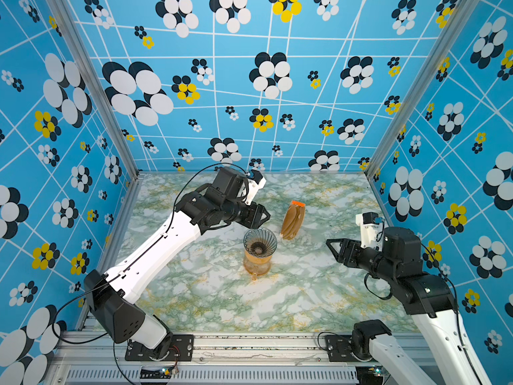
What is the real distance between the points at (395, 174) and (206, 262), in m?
0.891
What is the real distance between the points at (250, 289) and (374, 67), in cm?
90.6
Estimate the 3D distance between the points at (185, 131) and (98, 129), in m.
0.342
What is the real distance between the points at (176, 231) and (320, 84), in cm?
79.9
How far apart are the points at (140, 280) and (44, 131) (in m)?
0.567
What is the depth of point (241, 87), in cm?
94.4
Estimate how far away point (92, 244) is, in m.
0.931
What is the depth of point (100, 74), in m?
0.892
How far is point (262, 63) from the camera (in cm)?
87.7
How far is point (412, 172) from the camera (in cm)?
97.9
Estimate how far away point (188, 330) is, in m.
0.787
